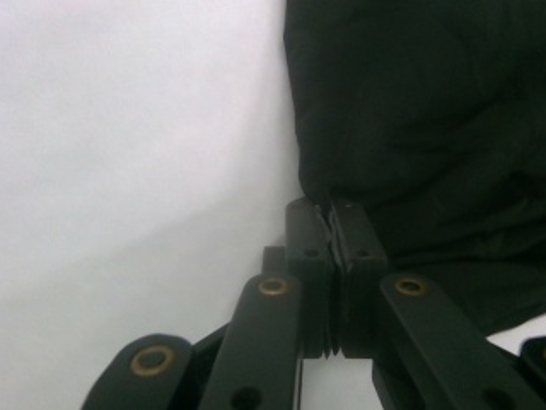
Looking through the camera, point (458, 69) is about 16 cm away.
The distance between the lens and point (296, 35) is 13 cm.
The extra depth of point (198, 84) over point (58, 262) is 3 cm.
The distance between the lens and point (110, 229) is 10 cm.
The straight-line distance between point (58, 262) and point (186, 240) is 3 cm.
